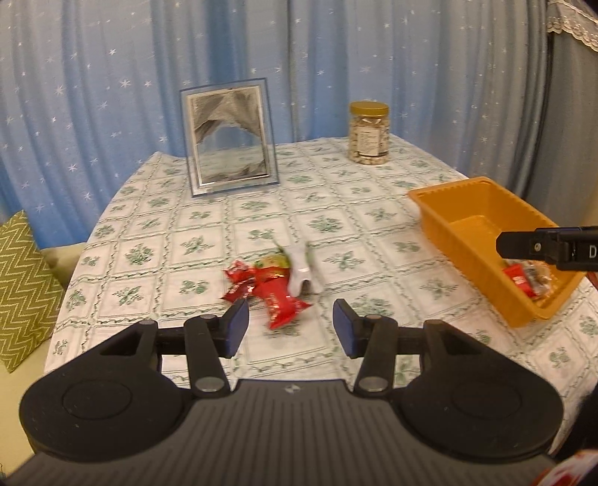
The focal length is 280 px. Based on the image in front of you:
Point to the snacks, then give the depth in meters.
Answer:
(267,288), 0.298 meters

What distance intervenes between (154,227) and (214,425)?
472mm

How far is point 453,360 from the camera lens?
0.06 meters

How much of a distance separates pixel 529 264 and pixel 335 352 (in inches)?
12.15

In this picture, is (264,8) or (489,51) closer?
(264,8)

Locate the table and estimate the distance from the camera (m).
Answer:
(374, 224), 0.433 m

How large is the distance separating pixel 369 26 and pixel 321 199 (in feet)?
2.02

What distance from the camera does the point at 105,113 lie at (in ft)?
2.11

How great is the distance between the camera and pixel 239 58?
674 mm

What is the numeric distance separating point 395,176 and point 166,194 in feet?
1.63

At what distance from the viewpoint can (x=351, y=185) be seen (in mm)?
541

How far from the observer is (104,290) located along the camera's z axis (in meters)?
0.34

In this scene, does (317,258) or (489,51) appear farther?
(489,51)

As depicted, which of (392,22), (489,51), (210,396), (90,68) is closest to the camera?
(210,396)

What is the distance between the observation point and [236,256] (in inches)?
15.40

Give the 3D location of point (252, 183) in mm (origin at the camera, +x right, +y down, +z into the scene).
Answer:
(-75, -103, 529)

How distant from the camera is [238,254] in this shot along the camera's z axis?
0.39 meters

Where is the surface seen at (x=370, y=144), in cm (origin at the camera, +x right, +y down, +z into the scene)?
(17.9, -21.1, 59.6)

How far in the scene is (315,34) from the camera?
0.67m
